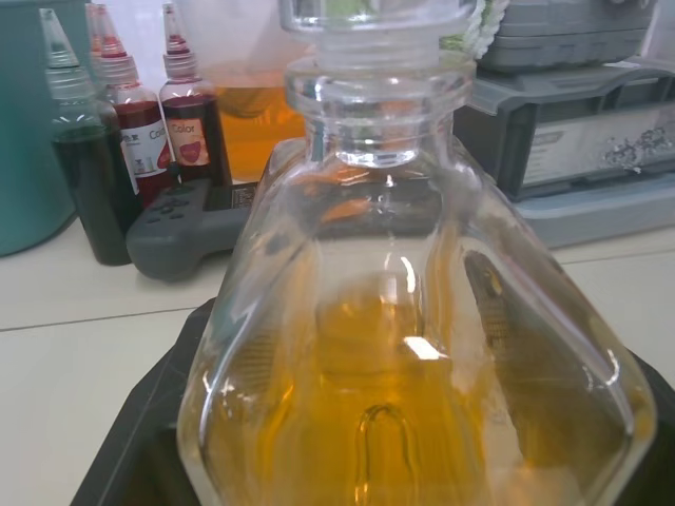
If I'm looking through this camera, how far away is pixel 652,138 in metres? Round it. 0.27
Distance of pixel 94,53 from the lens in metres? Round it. 0.27
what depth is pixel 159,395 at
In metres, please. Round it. 0.06
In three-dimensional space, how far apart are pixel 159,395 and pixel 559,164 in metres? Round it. 0.27
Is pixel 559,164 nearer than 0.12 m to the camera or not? Nope
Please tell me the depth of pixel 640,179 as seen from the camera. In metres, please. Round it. 0.28
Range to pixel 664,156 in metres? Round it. 0.28
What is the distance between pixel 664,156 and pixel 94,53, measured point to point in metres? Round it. 0.39
